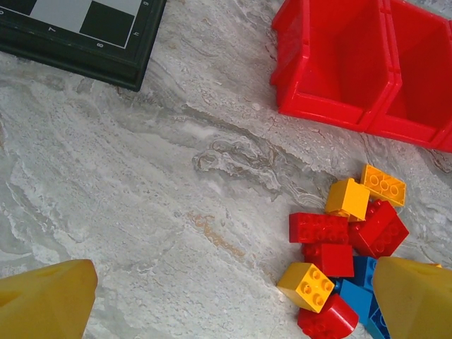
If this photo were rotated 180 degrees, which side would the red lego located at <308, 229> be on, right or left?
Options: right | left
Answer:
left
I want a half-size crop that excludes the red lego located at <308, 229>. Which half do I discard, left or right?
Options: right | left
Answer:
right
